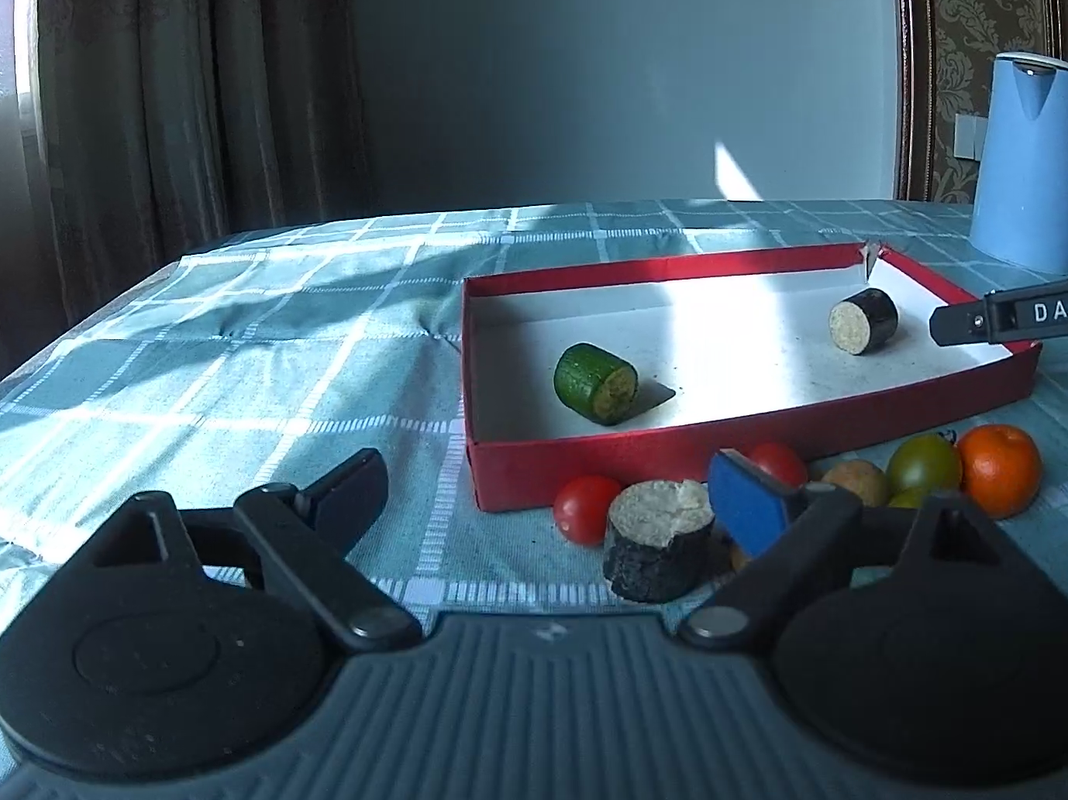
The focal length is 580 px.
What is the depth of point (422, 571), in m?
0.19
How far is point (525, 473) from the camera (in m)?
0.21
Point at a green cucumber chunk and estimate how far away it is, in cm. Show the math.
Location: (594, 382)
Opposite edges: (557, 365), (632, 402)
Size in the image = √((632 - 557)² + (402 - 365)²) = 84 px
Real size ≈ 4.0 cm
Distance = focal length · real size / size in the image = 580 · 4.0 / 84 = 27.6 cm
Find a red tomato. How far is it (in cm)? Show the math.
Location: (581, 505)
Opposite edges: (570, 541), (597, 475)
Size in the image = √((597 - 570)² + (541 - 475)²) = 71 px
Real size ≈ 2.6 cm
Distance = focal length · real size / size in the image = 580 · 2.6 / 71 = 21.2 cm
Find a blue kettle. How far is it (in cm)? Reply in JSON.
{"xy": [1029, 215], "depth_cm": 44.1}
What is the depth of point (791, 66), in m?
1.03
